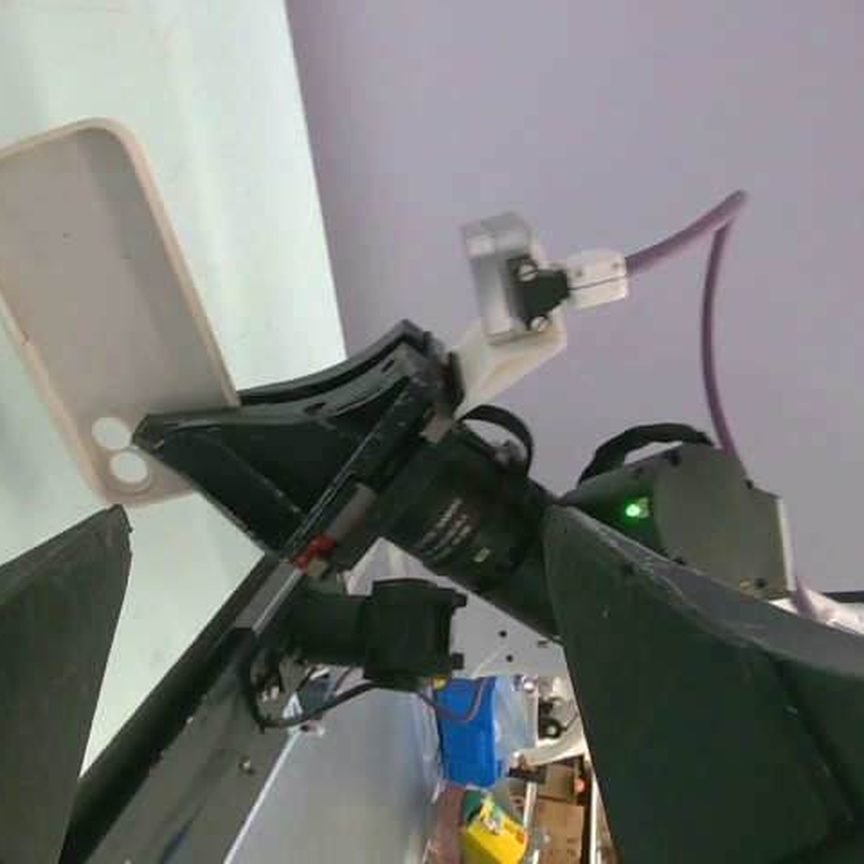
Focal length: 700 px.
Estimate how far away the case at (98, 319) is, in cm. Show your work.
True size ≈ 15.3 cm
Edges: (27, 140), (168, 495)
Size in the image = √((168 − 27)² + (495 − 140)²) = 382 px
Distance = focal length × true size / size in the image = 700 × 15.3 / 382 = 28.0 cm
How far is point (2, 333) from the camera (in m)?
0.338
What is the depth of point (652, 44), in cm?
65.5
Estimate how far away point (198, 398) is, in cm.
30.2
